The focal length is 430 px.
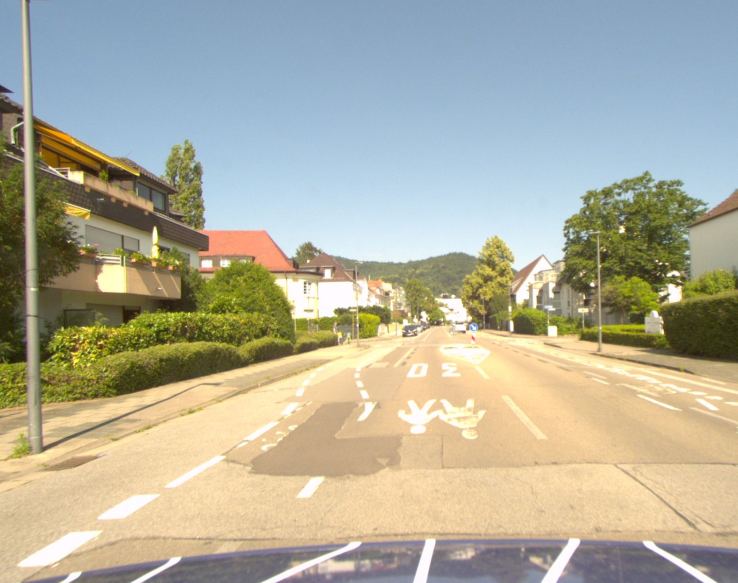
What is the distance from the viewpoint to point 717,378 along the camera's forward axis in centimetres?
891

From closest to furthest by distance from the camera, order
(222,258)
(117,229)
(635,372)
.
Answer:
(635,372) → (117,229) → (222,258)

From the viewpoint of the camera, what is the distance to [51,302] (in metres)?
15.8

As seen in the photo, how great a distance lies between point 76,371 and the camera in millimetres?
11027

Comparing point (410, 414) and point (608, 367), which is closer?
point (410, 414)

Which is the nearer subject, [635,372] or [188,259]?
[635,372]

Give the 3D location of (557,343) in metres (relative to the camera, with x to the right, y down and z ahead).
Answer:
(10.74, 2.94, 22.54)

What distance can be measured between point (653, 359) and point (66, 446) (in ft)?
51.1

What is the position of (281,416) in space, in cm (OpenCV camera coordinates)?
(-153, 232, 791)

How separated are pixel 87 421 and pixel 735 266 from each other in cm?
2747

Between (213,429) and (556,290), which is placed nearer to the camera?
(213,429)

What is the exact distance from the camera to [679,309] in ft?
52.1

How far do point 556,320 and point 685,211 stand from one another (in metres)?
15.4

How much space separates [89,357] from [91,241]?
767 centimetres

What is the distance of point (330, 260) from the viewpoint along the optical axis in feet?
244

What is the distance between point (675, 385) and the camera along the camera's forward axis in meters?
8.09

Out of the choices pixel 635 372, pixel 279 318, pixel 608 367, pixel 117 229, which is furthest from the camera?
pixel 279 318

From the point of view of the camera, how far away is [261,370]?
52.3 ft

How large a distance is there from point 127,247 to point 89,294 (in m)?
4.18

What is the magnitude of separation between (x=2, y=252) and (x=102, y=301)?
7567 mm

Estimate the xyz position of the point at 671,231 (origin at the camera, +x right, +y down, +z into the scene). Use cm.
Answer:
(2912, -577, 3741)

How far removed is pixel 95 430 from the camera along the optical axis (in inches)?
305

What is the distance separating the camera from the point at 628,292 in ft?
91.1
